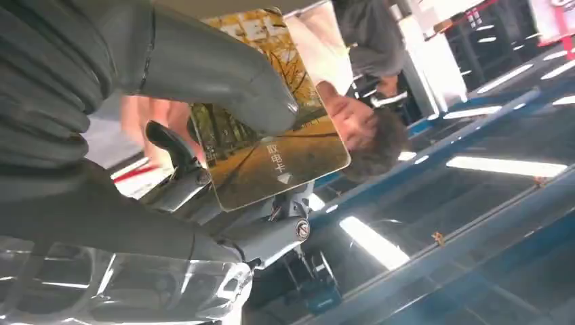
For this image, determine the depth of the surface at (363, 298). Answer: 2.240 m.
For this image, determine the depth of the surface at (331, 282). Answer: 2.173 m.
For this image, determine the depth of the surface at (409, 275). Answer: 2.251 m.
